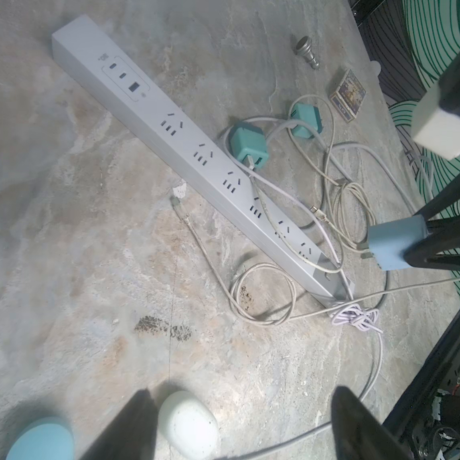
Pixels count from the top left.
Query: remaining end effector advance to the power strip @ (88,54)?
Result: 24.7cm
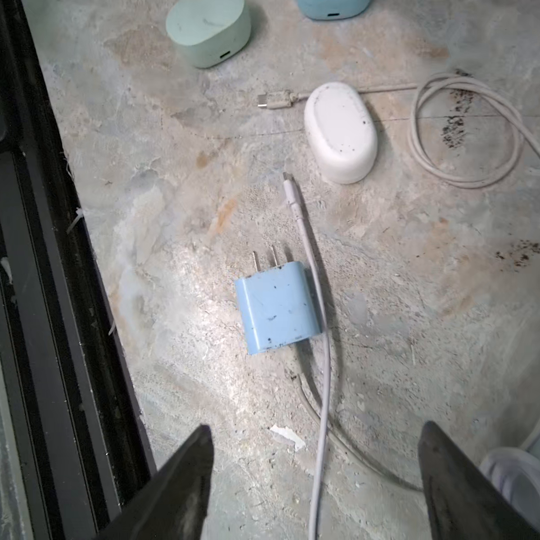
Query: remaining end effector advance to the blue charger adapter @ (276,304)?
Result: 8.6cm
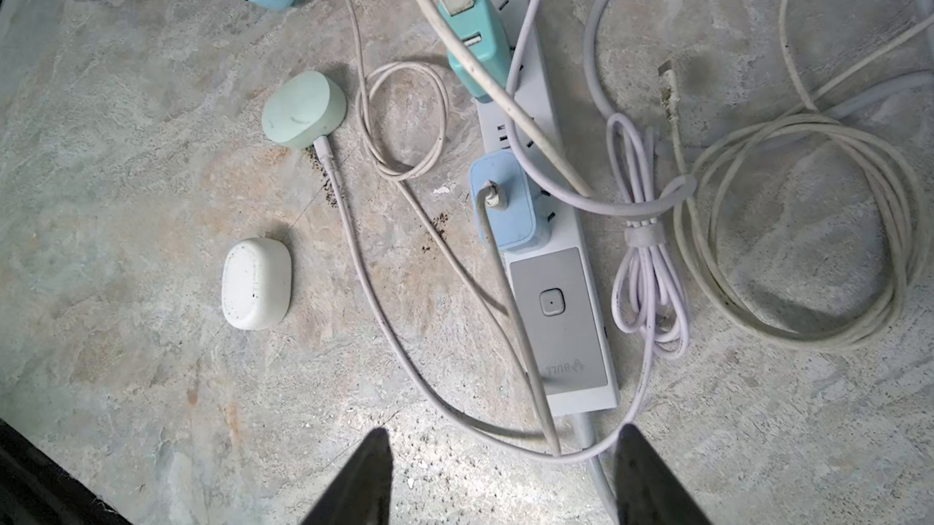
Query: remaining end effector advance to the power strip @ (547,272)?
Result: 12.6cm
